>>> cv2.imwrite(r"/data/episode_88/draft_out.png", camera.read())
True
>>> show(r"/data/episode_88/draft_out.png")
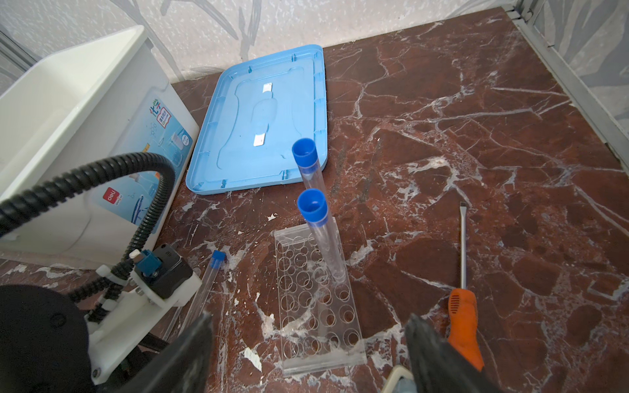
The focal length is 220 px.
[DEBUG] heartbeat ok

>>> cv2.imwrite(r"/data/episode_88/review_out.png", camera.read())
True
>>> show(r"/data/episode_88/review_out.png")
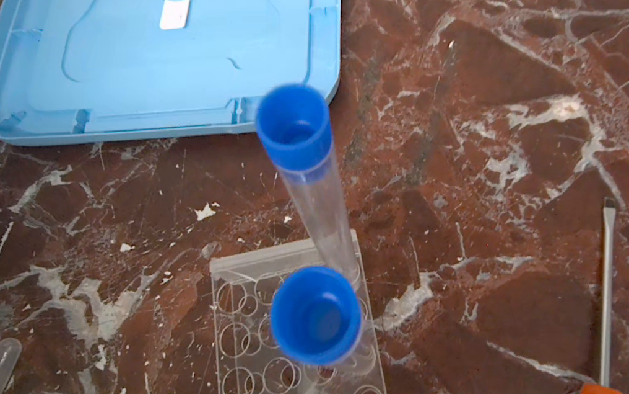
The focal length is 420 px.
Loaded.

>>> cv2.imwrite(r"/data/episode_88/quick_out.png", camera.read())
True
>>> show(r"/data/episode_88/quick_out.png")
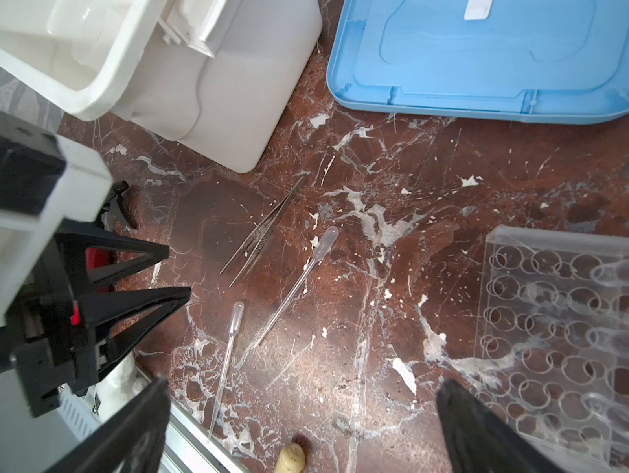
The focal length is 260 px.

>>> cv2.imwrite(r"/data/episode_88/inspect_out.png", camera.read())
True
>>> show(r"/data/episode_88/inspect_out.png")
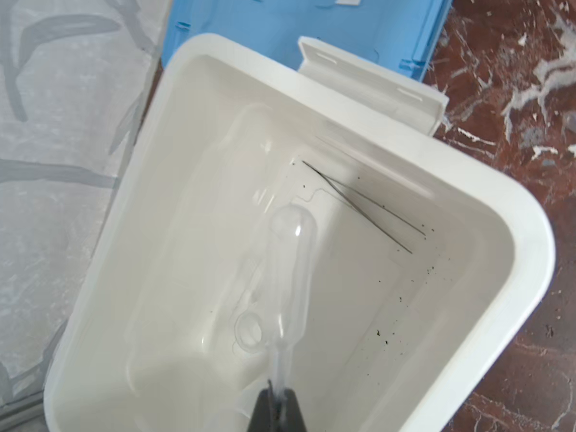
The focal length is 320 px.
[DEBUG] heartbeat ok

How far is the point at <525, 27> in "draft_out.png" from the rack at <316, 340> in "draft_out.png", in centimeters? approximately 58.7 cm
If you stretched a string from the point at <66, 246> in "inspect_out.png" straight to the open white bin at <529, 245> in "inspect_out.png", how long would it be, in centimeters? approximately 58.3 cm
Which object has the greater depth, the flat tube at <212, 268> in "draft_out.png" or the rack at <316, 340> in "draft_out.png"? the flat tube
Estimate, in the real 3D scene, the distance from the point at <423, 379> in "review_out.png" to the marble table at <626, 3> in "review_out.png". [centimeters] approximately 27.9 cm
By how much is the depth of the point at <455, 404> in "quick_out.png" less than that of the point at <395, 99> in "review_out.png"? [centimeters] 19.0 cm
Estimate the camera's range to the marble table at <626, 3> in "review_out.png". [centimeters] approximately 26.9 cm
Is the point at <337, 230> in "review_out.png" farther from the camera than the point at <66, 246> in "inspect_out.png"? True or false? false
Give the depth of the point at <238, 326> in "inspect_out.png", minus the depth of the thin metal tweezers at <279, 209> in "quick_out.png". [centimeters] 9.7 cm
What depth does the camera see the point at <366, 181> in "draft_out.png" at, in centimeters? approximately 31.0 cm
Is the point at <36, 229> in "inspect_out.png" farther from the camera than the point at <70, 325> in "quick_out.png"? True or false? true
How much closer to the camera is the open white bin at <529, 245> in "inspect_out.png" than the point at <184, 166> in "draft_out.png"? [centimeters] 27.7 cm
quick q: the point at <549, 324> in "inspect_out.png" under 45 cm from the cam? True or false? true
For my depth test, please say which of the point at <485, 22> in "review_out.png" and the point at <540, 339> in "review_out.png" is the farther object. the point at <485, 22> in "review_out.png"
